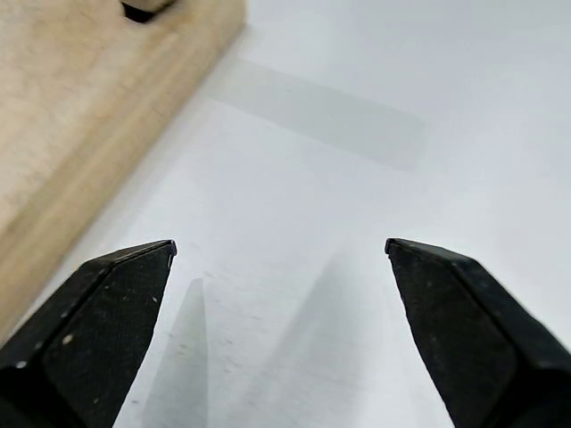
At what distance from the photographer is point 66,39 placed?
0.127 metres

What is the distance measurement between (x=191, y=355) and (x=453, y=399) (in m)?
0.084

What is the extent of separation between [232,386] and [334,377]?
0.037 meters

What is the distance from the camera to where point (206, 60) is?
158 millimetres

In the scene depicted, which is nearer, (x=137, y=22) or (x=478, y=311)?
(x=478, y=311)

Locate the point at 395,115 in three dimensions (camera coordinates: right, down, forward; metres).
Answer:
(0.063, -0.064, 0.152)

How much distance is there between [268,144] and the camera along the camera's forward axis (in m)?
0.140

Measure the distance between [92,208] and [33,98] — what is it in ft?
0.169

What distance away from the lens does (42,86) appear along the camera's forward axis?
116 mm

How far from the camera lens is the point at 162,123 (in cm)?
14.2

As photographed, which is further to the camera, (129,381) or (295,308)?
(295,308)

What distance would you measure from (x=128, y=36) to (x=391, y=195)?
0.481 feet

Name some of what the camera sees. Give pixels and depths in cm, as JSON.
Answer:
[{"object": "board", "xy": [79, 107], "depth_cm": 11.1}]

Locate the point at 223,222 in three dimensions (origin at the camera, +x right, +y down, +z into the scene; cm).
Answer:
(-2.7, -0.4, 12.2)

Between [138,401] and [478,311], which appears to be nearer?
[478,311]

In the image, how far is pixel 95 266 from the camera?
0.217ft

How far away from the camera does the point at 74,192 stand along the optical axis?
0.366ft

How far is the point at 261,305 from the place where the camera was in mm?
109
